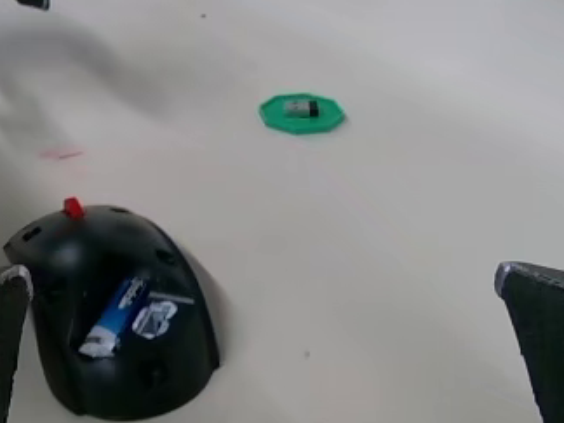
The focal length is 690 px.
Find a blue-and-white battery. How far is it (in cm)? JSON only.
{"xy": [103, 340], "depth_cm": 21.6}
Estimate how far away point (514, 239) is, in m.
0.305
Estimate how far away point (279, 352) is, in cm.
24.7
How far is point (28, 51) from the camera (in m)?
0.504
